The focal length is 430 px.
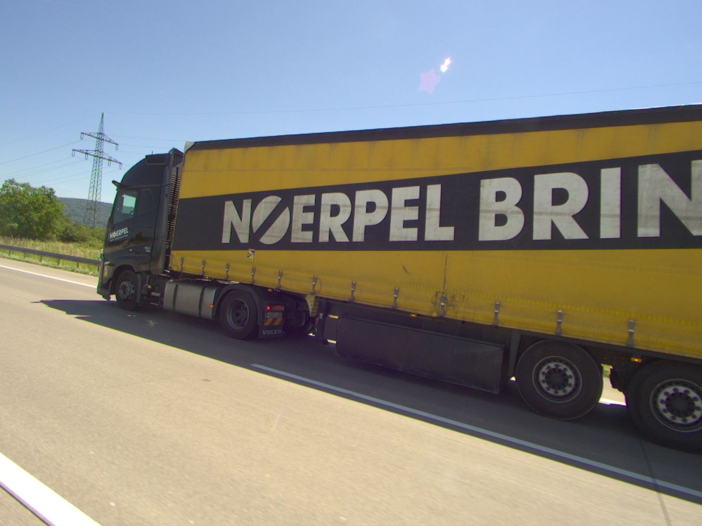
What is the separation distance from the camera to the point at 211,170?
9283 mm

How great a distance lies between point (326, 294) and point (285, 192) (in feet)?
6.94

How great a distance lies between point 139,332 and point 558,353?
23.3ft

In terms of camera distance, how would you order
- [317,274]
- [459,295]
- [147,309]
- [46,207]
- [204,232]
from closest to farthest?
[459,295], [317,274], [204,232], [147,309], [46,207]

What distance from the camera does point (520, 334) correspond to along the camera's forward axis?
6.49 meters

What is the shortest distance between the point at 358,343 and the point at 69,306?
7206 millimetres

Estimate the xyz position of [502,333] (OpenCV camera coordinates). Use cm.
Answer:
(228, 103, 662)

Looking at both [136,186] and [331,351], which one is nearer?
[331,351]

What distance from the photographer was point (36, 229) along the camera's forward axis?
5530 centimetres

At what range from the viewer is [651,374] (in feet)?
18.1

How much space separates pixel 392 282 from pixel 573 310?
257 centimetres

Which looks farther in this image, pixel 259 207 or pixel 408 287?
pixel 259 207

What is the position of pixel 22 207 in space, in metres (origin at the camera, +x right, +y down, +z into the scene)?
(-41.59, -6.73, 53.55)

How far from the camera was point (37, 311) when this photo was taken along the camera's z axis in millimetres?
8768

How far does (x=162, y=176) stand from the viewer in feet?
33.2

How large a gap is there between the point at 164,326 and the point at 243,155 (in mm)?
3837

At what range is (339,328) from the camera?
9526 millimetres

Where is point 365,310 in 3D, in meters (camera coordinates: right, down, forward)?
(0.25, 0.82, 7.72)

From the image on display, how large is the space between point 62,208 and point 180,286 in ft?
191

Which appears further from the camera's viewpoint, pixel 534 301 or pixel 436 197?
pixel 436 197

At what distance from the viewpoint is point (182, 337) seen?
8069mm

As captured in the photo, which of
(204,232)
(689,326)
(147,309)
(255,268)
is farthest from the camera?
(147,309)

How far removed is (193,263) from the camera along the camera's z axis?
9.64m
